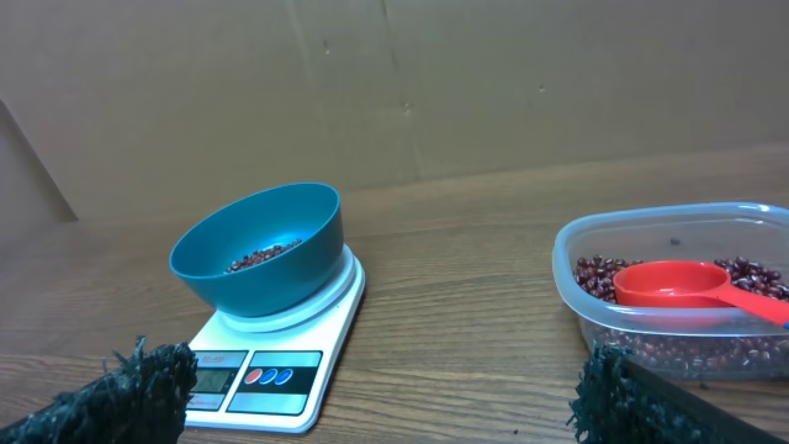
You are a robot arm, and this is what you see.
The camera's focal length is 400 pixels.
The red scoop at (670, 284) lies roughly 10.4 inches from the fingertips.
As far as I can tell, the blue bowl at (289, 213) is 18.3 inches from the camera.
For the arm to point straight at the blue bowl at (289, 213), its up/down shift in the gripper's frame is 4.5 inches down.
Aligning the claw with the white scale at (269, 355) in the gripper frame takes 4.2 inches to the left and 6.9 inches down.
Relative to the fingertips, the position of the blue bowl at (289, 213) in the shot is higher.
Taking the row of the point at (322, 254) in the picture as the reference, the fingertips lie below it.
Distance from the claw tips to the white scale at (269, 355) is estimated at 11.0 inches.
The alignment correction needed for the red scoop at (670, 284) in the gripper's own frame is 7.6 inches to the right and 3.3 inches down.
